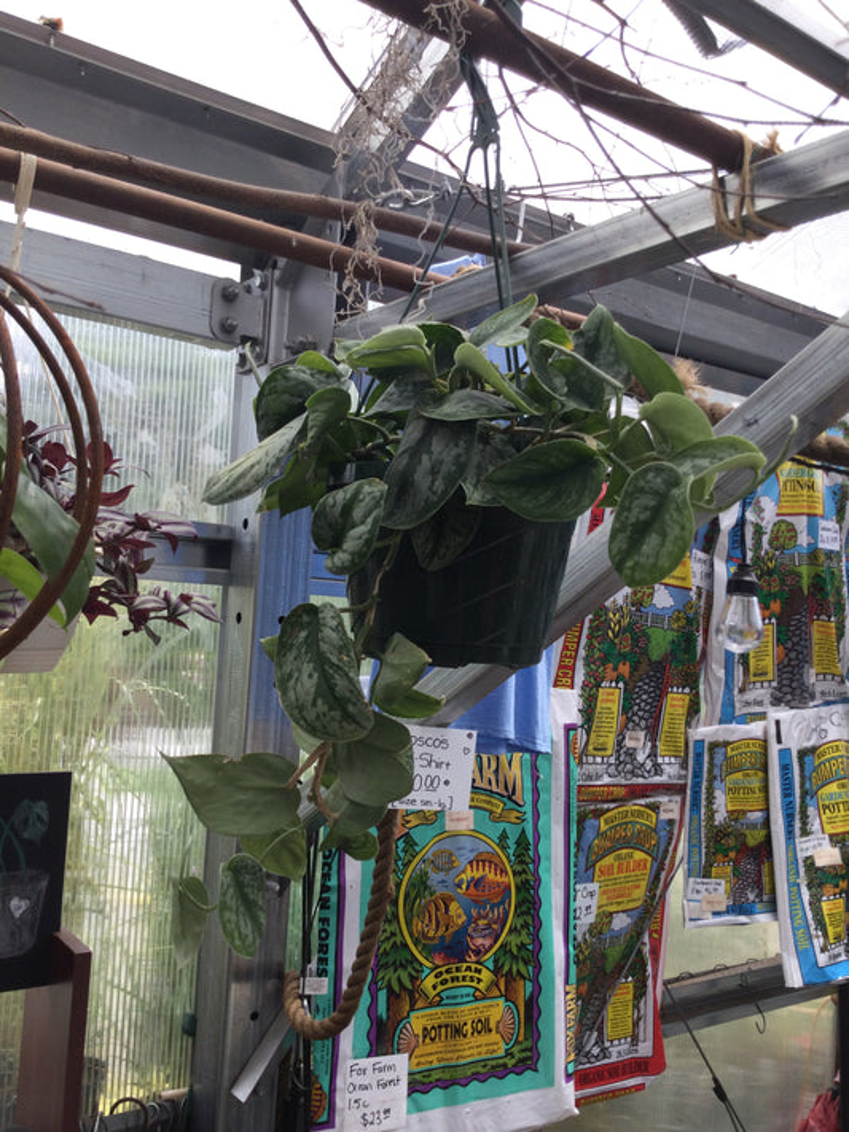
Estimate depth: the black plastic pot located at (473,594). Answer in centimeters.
approximately 144 centimeters

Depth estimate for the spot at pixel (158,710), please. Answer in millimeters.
approximately 2443 millimeters

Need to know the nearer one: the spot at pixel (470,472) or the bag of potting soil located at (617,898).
the spot at pixel (470,472)

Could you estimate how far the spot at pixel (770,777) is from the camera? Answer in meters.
approximately 3.07 meters

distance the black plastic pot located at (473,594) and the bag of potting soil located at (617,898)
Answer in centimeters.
approximately 155 centimeters

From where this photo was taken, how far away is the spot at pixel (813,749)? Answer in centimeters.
approximately 315 centimeters

